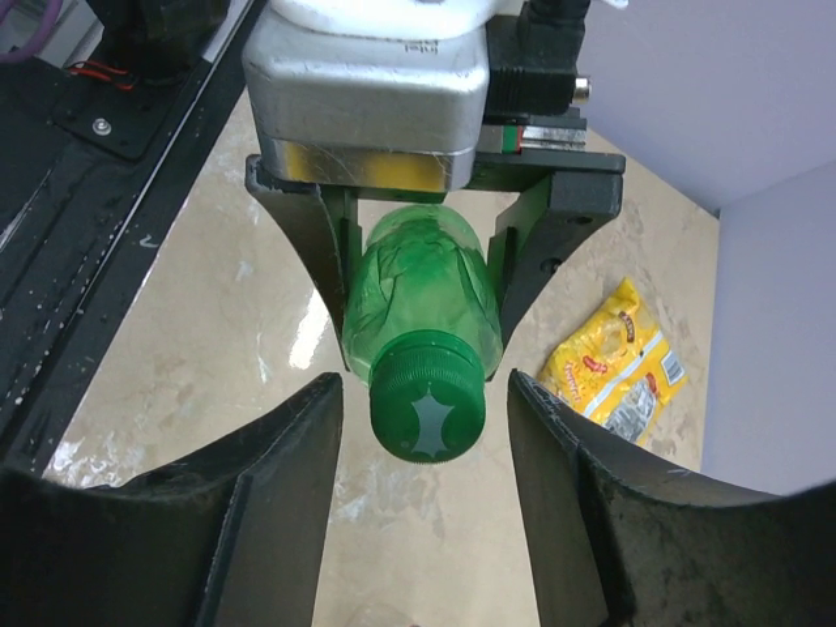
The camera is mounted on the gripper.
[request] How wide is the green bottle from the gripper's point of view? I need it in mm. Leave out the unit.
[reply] 54
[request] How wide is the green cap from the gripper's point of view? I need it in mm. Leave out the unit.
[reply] 29
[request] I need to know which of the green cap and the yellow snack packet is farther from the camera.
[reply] yellow snack packet
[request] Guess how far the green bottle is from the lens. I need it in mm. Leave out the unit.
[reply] 139
